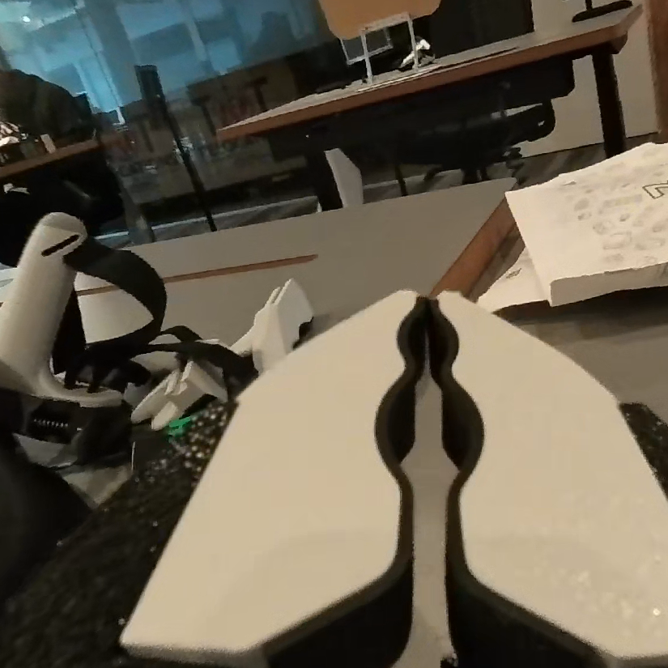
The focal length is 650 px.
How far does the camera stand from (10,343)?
33.7 cm

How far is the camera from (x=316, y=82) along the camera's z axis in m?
4.314

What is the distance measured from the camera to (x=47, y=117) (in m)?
3.347

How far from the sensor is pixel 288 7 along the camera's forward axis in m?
4.204

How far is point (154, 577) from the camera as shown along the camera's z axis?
2.90 inches

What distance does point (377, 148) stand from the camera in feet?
7.575
